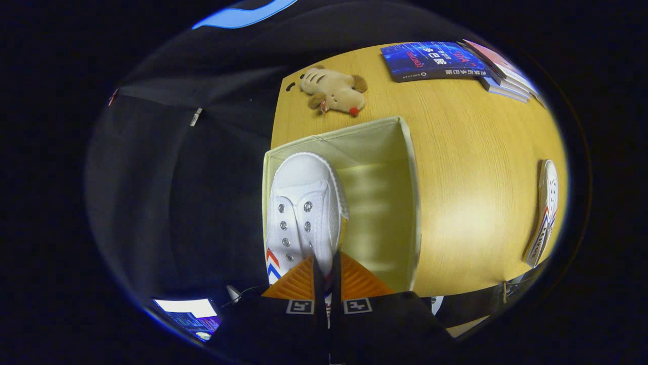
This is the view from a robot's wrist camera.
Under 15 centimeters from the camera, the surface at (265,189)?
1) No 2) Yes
1) No

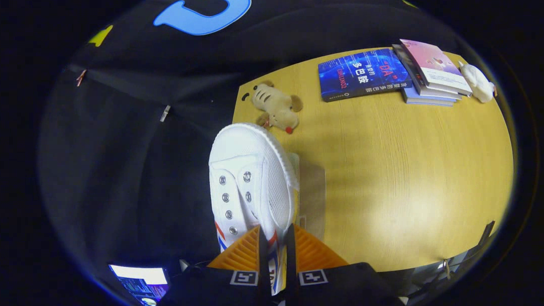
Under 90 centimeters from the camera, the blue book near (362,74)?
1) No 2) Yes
2) Yes

